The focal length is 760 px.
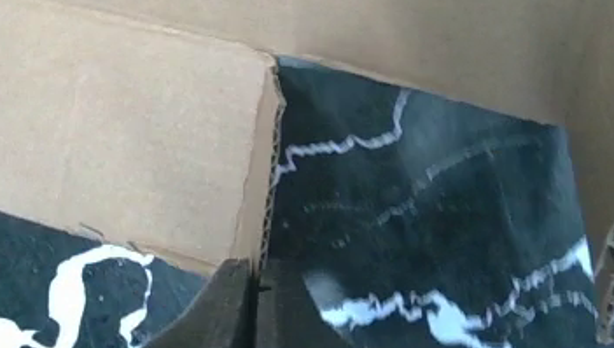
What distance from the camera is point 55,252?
20.8 centimetres

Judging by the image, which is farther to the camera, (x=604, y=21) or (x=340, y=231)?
(x=340, y=231)

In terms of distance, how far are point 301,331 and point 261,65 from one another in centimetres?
9.4

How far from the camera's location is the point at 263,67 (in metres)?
0.182

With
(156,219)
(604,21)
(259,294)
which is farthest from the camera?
(156,219)

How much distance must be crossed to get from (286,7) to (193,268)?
0.070m

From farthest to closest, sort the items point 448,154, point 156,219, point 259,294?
point 156,219, point 448,154, point 259,294

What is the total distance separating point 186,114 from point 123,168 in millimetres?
23

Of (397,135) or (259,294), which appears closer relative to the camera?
(259,294)

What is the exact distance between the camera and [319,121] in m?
0.181

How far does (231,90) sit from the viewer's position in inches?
7.29

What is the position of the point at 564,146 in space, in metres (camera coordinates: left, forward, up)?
(-0.056, 0.167, 0.006)

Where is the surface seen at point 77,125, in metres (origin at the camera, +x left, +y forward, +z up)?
(0.060, 0.198, 0.013)

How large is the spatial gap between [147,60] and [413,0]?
0.222 feet

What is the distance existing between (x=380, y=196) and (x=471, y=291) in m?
0.030

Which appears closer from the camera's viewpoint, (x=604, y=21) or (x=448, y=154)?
(x=604, y=21)

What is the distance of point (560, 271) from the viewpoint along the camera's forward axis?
170 mm

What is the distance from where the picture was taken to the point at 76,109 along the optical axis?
0.197 m

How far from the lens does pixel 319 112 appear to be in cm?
18.1

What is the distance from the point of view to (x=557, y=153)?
0.550 ft

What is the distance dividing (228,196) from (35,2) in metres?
0.072

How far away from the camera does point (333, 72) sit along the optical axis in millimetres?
179

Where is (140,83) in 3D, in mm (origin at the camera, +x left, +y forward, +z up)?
(42, 191, 23)
